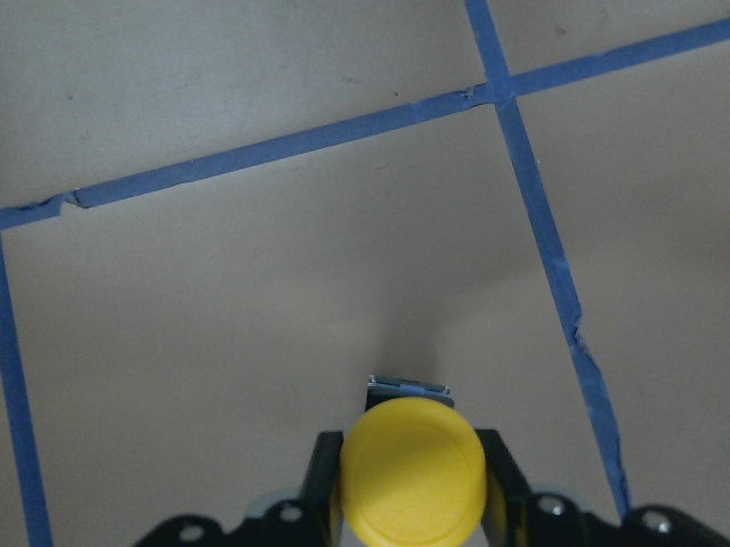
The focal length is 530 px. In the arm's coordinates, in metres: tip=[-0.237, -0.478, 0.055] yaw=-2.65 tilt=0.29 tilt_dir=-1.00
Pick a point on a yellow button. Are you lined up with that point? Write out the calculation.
Yellow button: pixel (412, 456)
Spot straight below the gripper: (406, 464)
Offset right in the image ≈ 0.001 m
Offset up in the image ≈ 0.005 m
Image right, in the arm's axes = (cos(yaw), sin(yaw)) = (cos(-2.65), sin(-2.65)) = (-0.882, -0.472)
Image up, in the arm's axes = (-sin(yaw), cos(yaw)) = (0.472, -0.882)
Move = offset right * image right + offset up * image up = 0.001 * (-0.882, -0.472) + 0.005 * (0.472, -0.882) = (0.001, -0.005) m
Target = tip + move = (-0.237, -0.478) + (0.001, -0.005) = (-0.236, -0.483) m
Length of the move = sqrt(0.001^2 + (-0.005)^2) = 0.005 m
Lined up (within 0.02 m)? 0.005 < 0.02, so yes
